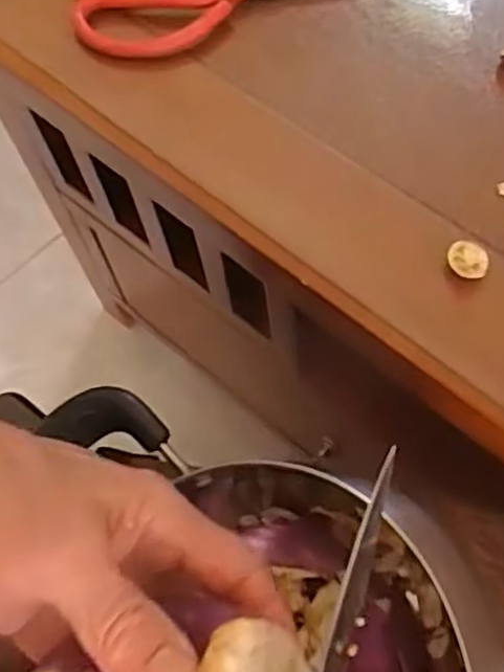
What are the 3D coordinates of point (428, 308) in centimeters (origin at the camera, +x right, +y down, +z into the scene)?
(9.0, -1.5, 35.8)

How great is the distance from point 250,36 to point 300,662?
36.4 centimetres

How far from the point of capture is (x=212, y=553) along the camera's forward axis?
9.54 inches

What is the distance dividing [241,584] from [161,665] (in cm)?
3.8

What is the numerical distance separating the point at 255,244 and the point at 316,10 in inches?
7.17

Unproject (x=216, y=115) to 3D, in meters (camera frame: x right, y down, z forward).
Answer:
(-0.025, -0.160, 0.509)

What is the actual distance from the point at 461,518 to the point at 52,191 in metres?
0.458

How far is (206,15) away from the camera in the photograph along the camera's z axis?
1.436ft

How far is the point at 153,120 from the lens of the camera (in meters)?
0.542

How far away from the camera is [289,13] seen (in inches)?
17.76

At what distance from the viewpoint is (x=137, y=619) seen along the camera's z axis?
0.215 meters

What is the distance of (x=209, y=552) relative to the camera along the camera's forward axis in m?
0.242

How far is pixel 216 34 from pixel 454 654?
0.367 m

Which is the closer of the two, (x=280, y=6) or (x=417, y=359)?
(x=417, y=359)

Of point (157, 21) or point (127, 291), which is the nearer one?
point (157, 21)

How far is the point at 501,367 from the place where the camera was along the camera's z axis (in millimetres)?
350

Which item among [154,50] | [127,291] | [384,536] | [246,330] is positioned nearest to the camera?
[384,536]

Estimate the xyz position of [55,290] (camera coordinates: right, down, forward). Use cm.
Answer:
(-25.1, -6.3, 95.7)

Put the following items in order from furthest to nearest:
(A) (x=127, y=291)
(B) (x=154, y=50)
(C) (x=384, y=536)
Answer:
(A) (x=127, y=291) → (B) (x=154, y=50) → (C) (x=384, y=536)

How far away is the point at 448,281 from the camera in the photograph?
362 millimetres

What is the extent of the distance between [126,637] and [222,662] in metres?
0.028

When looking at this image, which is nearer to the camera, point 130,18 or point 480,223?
point 480,223

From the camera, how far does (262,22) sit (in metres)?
0.450
